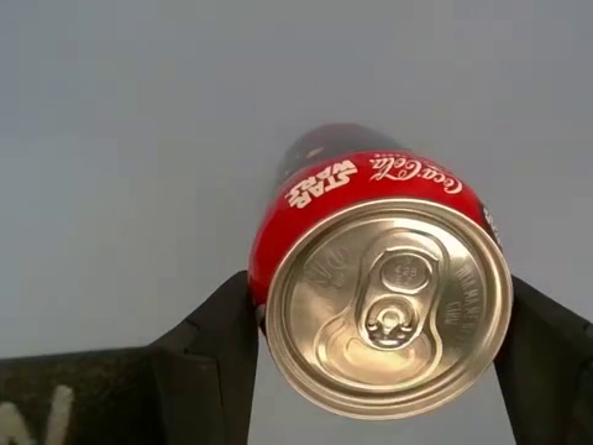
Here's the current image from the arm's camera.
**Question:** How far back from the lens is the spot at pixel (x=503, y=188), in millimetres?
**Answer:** Close to 222 mm.

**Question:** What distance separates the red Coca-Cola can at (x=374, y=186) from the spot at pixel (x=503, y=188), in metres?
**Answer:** Around 0.174 m.

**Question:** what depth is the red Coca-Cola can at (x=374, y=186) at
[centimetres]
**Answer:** Maybe 8.4 cm.

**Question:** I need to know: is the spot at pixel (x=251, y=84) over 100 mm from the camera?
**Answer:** Yes

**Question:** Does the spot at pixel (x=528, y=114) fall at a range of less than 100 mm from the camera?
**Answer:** No

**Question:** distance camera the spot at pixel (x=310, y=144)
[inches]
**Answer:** That's 8.9 in.

